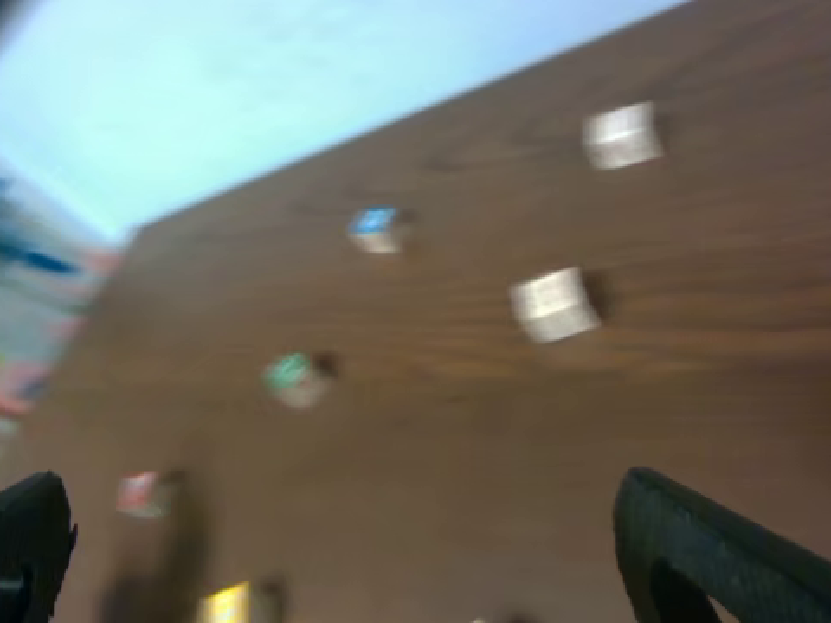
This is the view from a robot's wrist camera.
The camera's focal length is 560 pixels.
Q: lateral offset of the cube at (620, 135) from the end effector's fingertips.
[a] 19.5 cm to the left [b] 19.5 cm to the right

b

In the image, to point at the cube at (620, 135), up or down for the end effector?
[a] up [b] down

a

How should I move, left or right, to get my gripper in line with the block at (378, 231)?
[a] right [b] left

a

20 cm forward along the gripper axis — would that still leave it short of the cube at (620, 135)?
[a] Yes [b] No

a

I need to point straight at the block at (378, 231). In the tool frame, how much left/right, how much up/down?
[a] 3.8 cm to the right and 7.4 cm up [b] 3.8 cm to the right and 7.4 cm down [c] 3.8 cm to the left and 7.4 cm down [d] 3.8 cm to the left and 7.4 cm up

b

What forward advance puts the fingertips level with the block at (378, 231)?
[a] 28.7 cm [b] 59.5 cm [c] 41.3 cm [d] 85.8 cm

c

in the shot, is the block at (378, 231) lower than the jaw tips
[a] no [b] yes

a

